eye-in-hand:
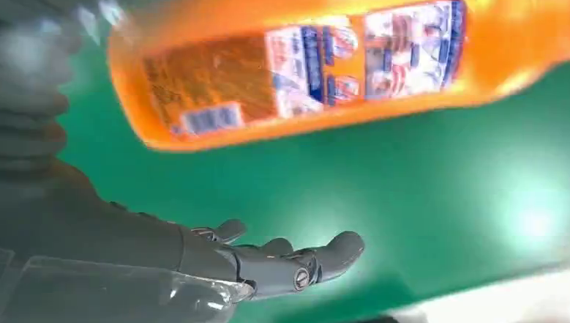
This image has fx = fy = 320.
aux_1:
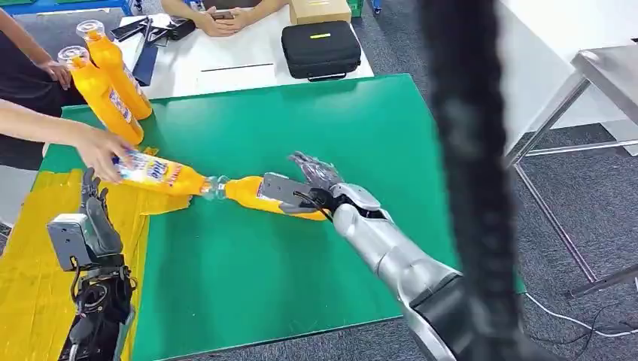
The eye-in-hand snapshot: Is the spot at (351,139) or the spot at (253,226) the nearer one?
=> the spot at (351,139)
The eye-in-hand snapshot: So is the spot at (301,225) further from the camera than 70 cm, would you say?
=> no
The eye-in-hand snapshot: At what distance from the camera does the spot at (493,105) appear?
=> 25.5 cm
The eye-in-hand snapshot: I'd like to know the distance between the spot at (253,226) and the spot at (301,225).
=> 5.1 cm
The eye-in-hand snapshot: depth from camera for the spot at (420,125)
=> 26.1 cm
